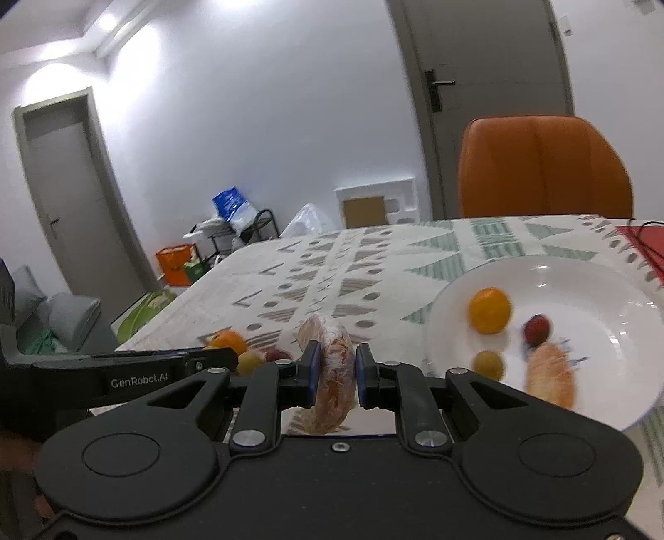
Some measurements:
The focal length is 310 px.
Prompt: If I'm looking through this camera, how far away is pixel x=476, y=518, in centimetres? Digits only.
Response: 3.3

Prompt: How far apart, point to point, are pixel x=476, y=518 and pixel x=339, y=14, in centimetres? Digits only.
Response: 188.0

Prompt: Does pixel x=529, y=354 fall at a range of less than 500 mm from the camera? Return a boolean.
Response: True

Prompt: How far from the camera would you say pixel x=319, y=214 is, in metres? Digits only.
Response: 1.762

